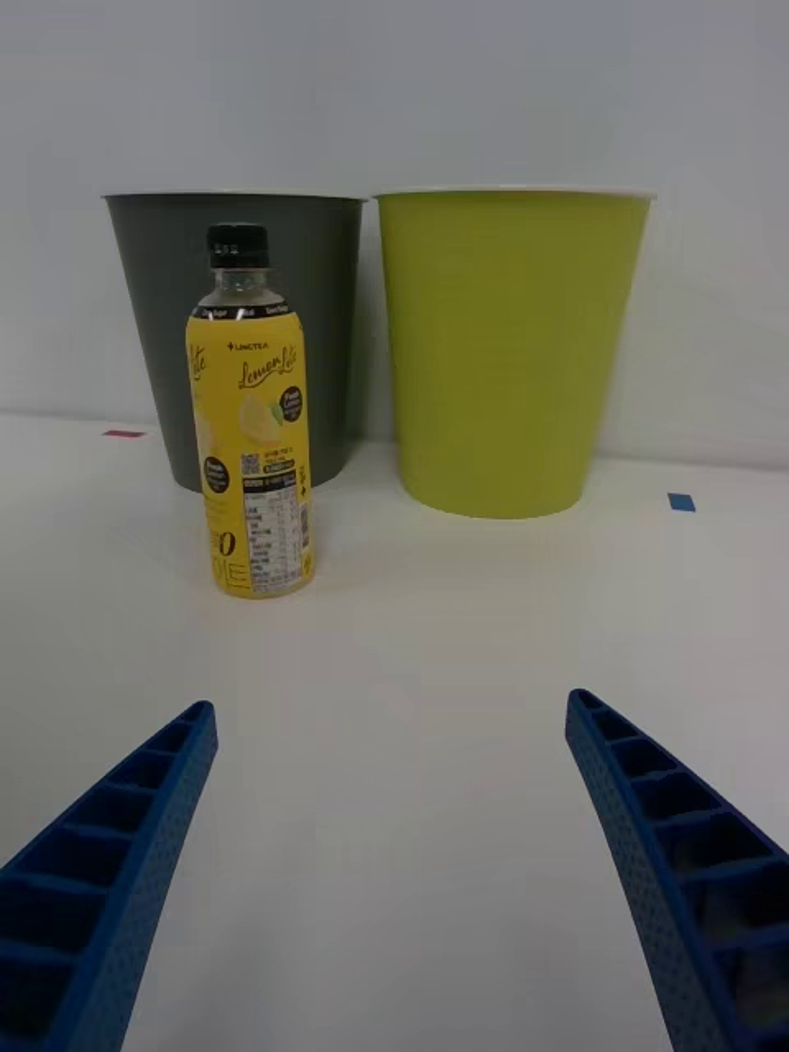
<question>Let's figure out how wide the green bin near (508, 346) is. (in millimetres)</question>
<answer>Looks like 170 millimetres.</answer>
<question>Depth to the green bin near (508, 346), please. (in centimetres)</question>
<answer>Roughly 43.8 centimetres.</answer>
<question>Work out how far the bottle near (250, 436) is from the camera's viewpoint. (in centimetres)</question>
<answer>About 34.3 centimetres.</answer>
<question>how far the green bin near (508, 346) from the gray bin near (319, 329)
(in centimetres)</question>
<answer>Best guess: 14.8 centimetres.</answer>
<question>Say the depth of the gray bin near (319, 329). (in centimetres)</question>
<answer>Close to 49.3 centimetres.</answer>
